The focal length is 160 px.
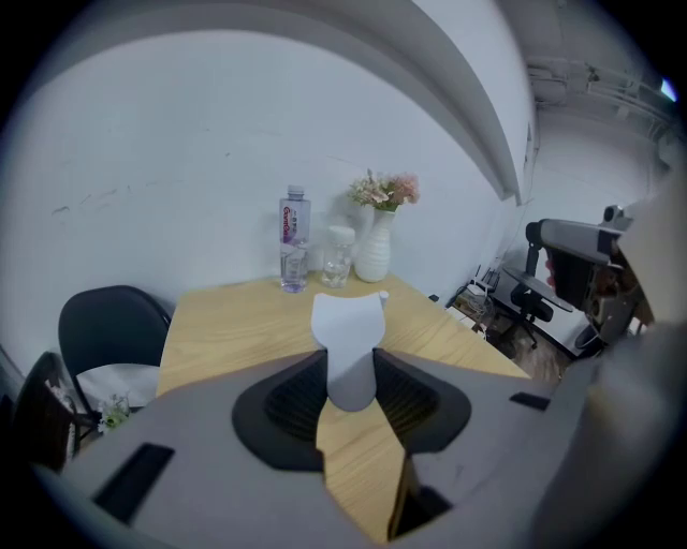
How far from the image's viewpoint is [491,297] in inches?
52.24

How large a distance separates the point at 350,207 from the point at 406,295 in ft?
0.965

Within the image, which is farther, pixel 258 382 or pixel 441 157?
pixel 441 157

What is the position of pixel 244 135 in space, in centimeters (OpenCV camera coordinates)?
(-20.5, -27.2, 23.1)

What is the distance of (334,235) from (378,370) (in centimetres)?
29.2

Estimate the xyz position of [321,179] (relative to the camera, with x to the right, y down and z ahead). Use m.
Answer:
(-0.063, -0.227, 0.361)

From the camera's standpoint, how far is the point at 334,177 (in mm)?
374

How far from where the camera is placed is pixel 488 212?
3.675 feet

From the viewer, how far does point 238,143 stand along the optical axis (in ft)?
0.765

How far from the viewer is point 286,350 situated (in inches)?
9.36

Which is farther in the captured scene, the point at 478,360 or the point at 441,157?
the point at 441,157

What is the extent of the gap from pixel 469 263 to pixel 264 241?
1673 millimetres

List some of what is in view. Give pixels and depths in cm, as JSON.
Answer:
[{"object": "white tape measure", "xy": [347, 341], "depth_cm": 11.5}]

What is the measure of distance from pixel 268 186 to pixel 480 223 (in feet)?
4.929

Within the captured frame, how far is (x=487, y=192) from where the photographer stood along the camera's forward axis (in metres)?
0.943

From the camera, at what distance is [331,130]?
0.310 metres

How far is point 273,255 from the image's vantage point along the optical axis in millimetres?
386

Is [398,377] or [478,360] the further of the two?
[478,360]
